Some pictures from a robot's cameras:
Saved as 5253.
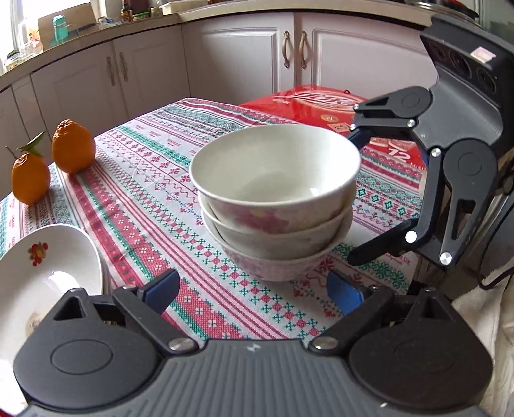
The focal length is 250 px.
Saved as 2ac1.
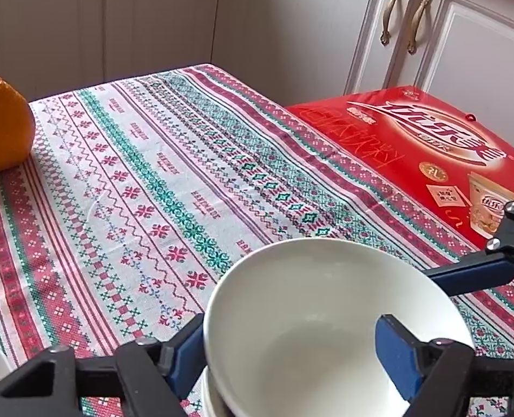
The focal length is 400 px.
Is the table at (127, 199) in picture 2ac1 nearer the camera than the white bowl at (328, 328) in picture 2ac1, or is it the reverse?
white bowl
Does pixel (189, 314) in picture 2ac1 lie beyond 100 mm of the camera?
Yes.
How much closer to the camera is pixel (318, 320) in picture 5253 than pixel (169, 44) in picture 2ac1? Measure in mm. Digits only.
956
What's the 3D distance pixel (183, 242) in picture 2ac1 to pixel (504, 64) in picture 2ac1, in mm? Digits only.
658
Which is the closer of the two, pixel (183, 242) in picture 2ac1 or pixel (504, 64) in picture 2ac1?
pixel (183, 242) in picture 2ac1
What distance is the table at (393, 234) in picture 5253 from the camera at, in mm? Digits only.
135
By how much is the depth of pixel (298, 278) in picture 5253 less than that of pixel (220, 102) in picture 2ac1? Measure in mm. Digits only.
298
